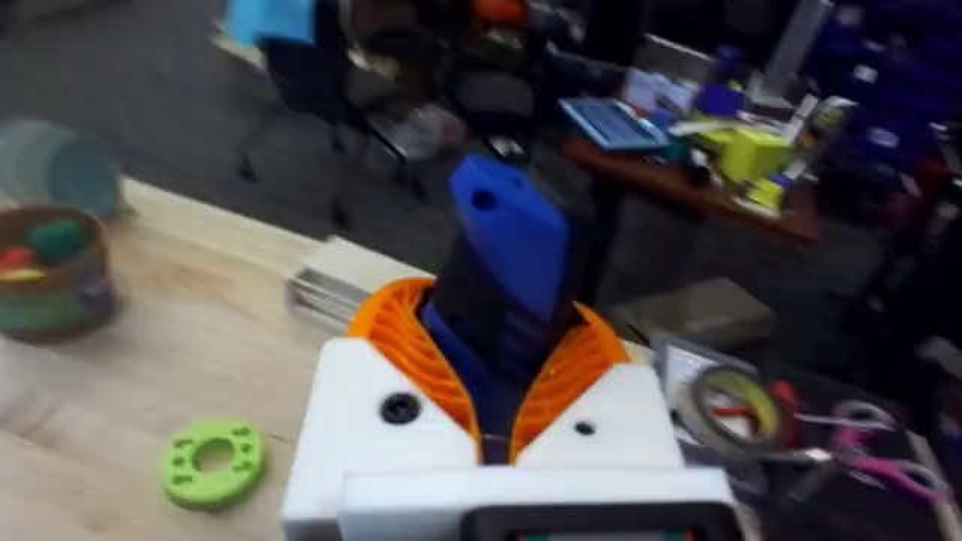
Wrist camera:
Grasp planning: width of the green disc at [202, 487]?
8.7 centimetres.
